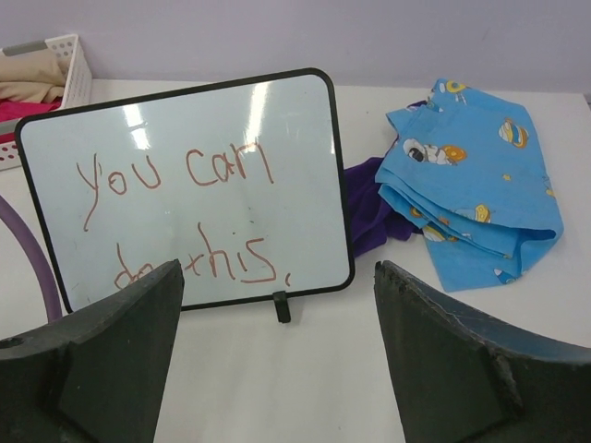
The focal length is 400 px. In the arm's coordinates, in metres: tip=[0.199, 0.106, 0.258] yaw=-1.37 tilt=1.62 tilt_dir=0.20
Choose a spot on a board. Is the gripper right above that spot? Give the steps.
Board: pixel (189, 174)
Spot straight below the gripper: (313, 439)
Gap right in the picture ≈ -0.098 m
Gap up in the picture ≈ 0.194 m
Picture right, in the arm's axes = (cos(yaw), sin(yaw)) = (cos(-1.37), sin(-1.37)) = (0.199, -0.980)
Picture up, in the arm's axes = (-sin(yaw), cos(yaw)) = (0.980, 0.199)
Move = gap right · picture right + gap up · picture up = -0.098 · (0.199, -0.980) + 0.194 · (0.980, 0.199) = (0.171, 0.135) m
Goal = tip + move = (0.199, 0.106) + (0.171, 0.135) = (0.370, 0.241) m
Length of the move = √(0.171² + 0.135²) = 0.218 m
Lined up (within 0.02 m)? 0.218 ≥ 0.02, so no
